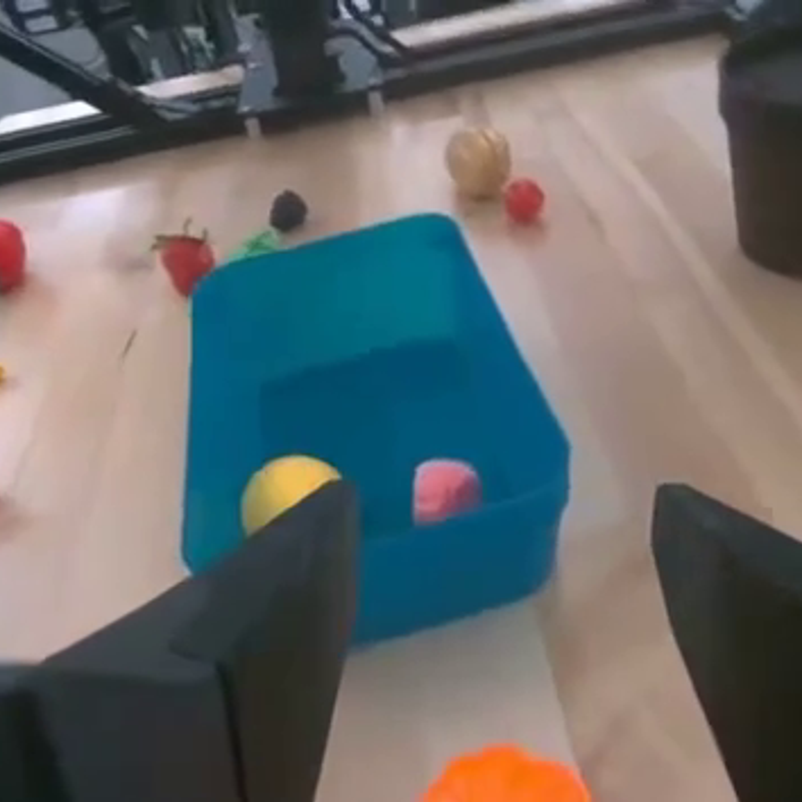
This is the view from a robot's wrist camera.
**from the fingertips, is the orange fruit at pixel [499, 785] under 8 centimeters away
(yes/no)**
no

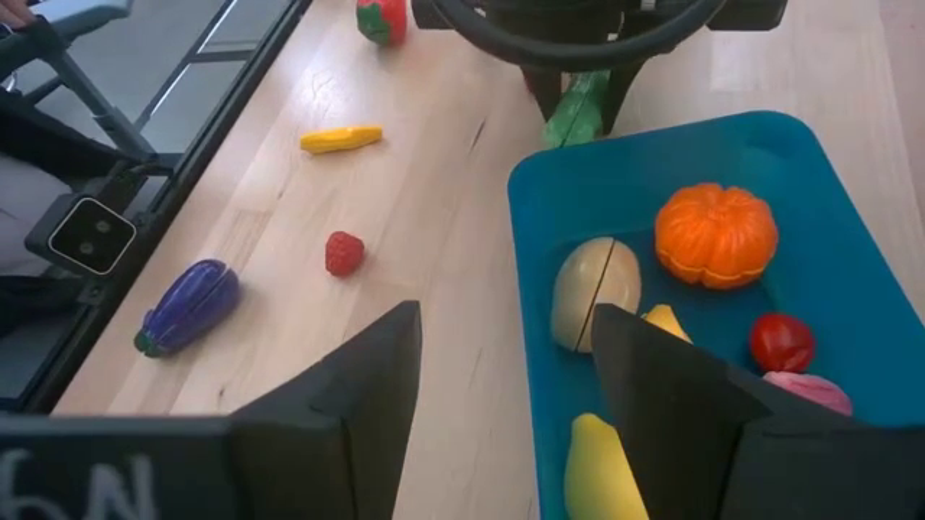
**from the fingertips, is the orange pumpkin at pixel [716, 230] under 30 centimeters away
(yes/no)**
yes

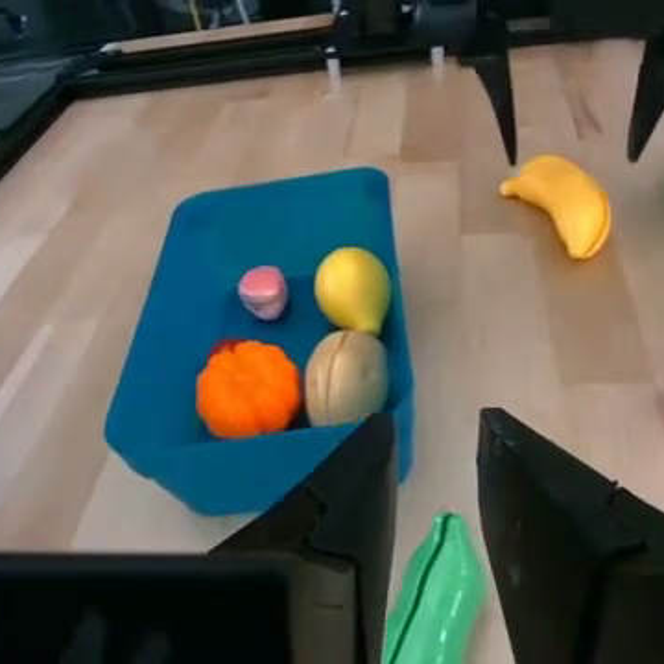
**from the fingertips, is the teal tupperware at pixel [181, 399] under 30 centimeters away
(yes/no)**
yes

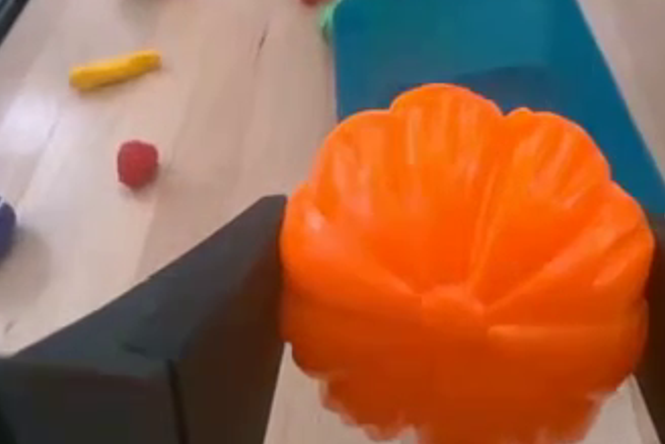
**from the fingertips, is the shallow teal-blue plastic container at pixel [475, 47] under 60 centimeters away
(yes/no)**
yes

